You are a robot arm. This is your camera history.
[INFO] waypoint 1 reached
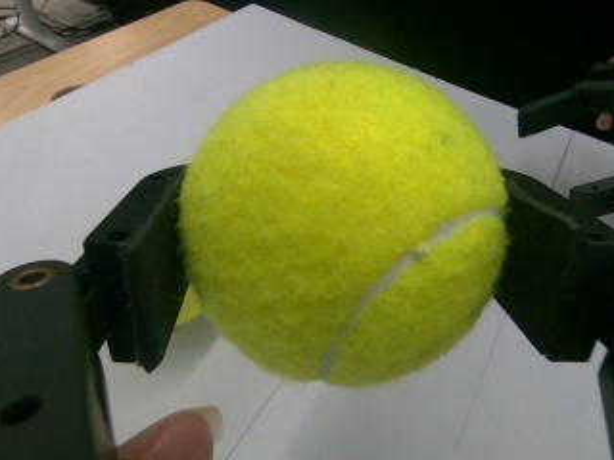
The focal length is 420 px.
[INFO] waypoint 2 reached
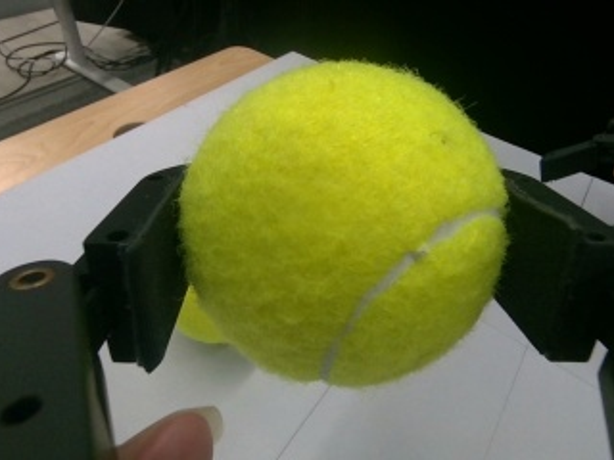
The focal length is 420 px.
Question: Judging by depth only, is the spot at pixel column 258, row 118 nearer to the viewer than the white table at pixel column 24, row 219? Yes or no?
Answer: Yes.

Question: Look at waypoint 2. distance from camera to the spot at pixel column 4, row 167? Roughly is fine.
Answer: 15 in.

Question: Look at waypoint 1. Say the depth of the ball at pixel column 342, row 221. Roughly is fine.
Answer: About 2 in.

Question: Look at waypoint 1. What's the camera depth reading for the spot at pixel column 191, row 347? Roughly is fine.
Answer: The camera is 9 in from the spot at pixel column 191, row 347.

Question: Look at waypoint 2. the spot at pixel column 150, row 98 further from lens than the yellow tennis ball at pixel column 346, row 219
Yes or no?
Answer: Yes.

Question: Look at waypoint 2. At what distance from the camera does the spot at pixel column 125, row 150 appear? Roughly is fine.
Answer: Roughly 15 in.

